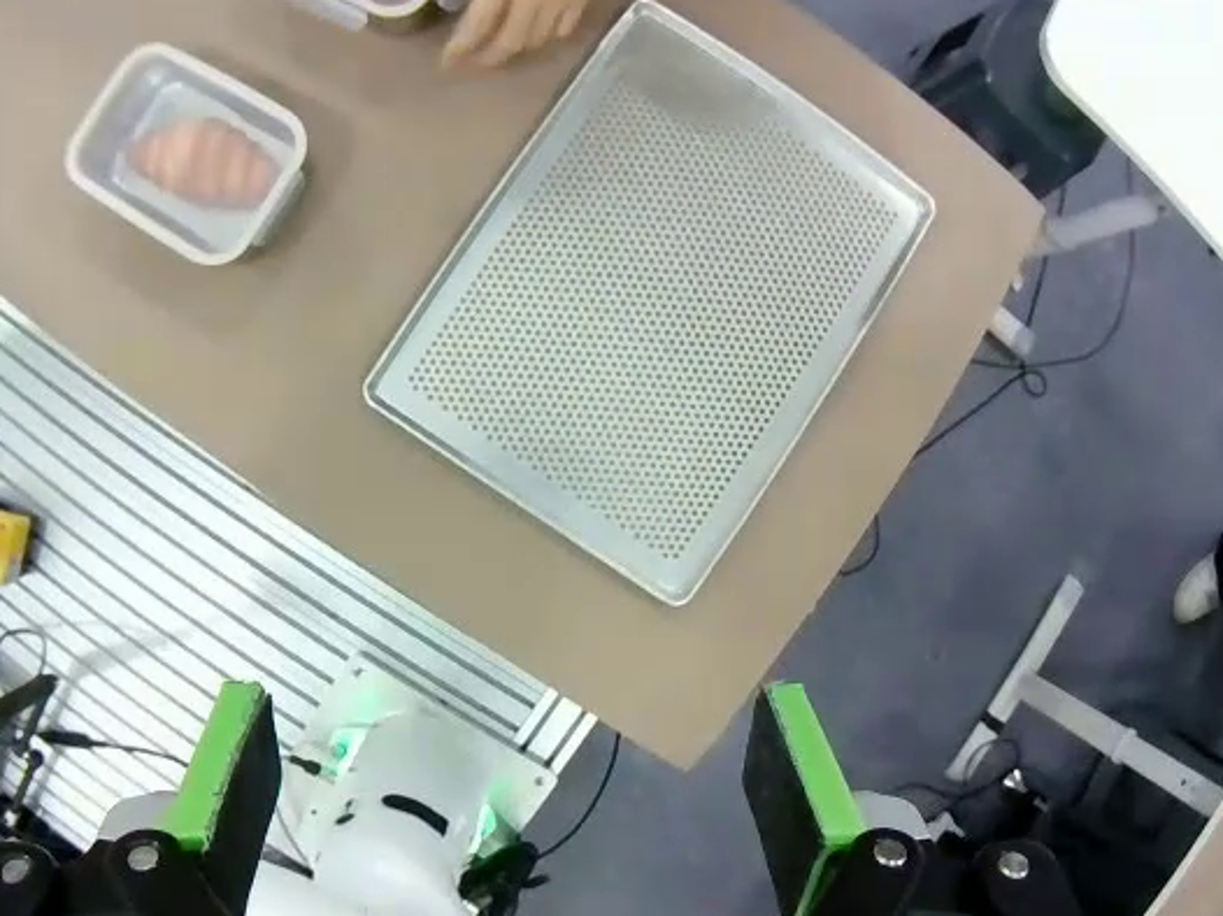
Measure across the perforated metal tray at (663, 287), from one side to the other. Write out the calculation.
Real size ~ 30.8 cm
Edges: (497, 192), (818, 406)
Apparent size = sqrt((818 - 497)**2 + (406 - 192)**2) = 386 px
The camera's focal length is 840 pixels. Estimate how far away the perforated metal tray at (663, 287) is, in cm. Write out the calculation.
Distance = focal length * real size / apparent size = 840 * 30.8 / 386 = 67.0 cm
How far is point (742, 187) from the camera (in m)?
0.638
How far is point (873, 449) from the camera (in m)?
0.652
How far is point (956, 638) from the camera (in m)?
1.554
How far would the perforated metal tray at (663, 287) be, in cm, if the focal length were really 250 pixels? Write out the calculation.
Distance = focal length * real size / apparent size = 250 * 30.8 / 386 = 19.9 cm
